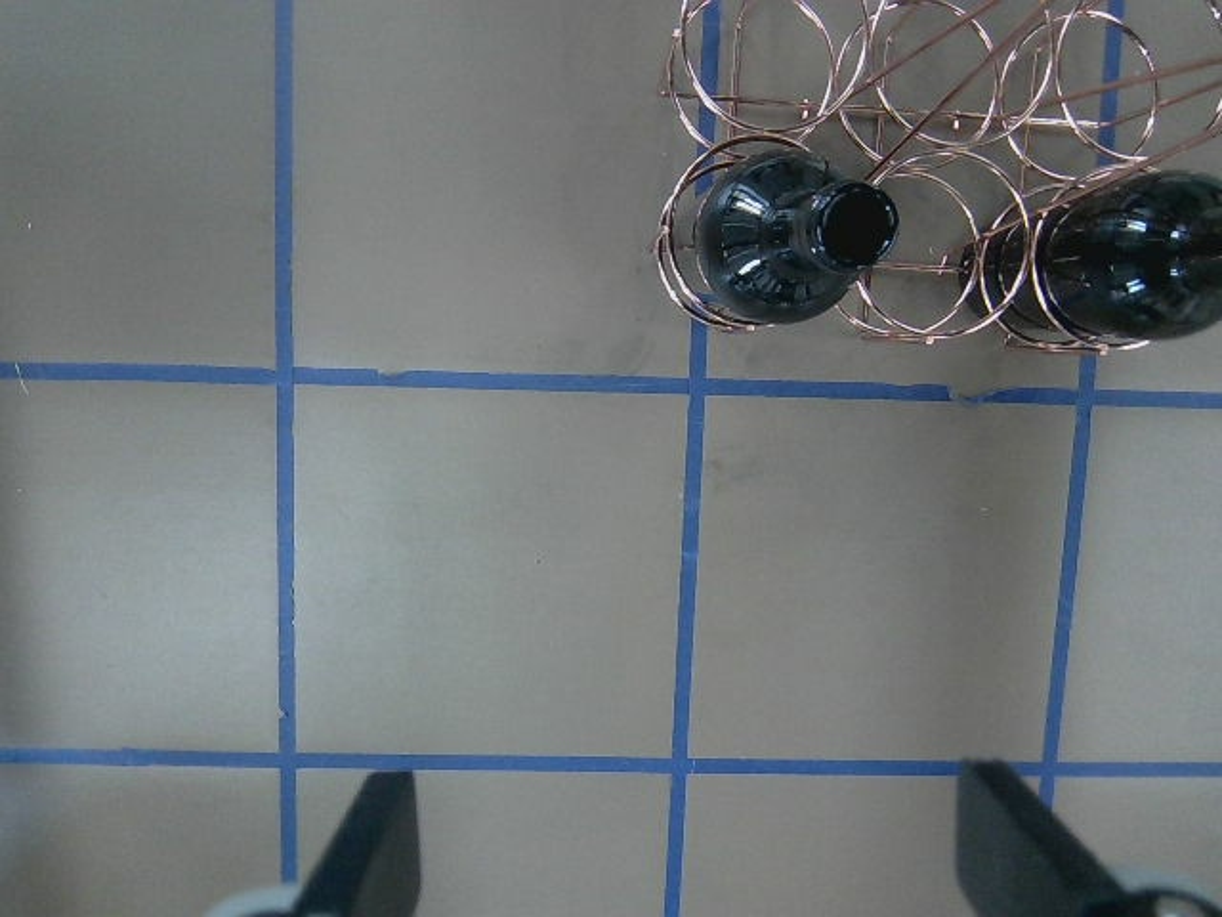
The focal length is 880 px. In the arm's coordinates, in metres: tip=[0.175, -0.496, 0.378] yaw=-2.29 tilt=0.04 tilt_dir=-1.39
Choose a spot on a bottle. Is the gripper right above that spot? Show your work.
Bottle: pixel (770, 205)
Going straight down, the gripper lands at: (622, 515)
Gap right in the picture ≈ 0.055 m
Gap up in the picture ≈ 0.145 m
Picture right, in the arm's axes = (cos(yaw), sin(yaw)) = (cos(-2.29), sin(-2.29)) = (-0.659, -0.752)
Picture up, in the arm's axes = (-sin(yaw), cos(yaw)) = (0.752, -0.659)
Move = gap right × picture right + gap up × picture up = 0.055 × (-0.659, -0.752) + 0.145 × (0.752, -0.659) = (0.073, -0.137) m
New position = tip + move = (0.175, -0.496) + (0.073, -0.137) = (0.248, -0.633) m
Distance to move = √(0.073² + (-0.137)²) = 0.155 m
Lined up (within 0.02 m)? 0.155 ≥ 0.02, so no
